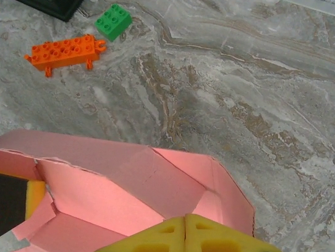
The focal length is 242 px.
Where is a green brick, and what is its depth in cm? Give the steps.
Pixel: (112, 21)
Endpoints: (102, 33), (125, 10)
Size in the image = √((125 − 102)² + (33 − 10)²) = 33 px
Actual size ≈ 5.0 cm
Distance = focal length × actual size ÷ size in the image = 242 × 5.0 ÷ 33 = 36.7 cm
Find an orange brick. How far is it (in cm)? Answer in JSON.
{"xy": [63, 52], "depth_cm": 35.1}
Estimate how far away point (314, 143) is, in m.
0.319
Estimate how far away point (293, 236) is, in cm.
29.3
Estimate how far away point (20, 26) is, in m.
0.394
